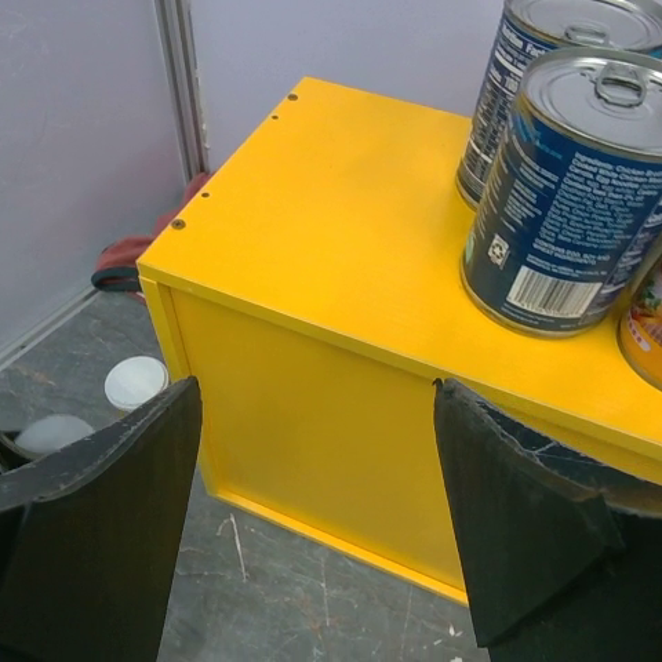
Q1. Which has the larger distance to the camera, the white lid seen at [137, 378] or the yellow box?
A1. the white lid

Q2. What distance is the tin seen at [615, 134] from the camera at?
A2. 20.8 cm

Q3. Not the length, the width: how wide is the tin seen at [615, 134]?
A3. 7.7 cm

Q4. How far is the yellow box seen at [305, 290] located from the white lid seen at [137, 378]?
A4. 34.5 cm

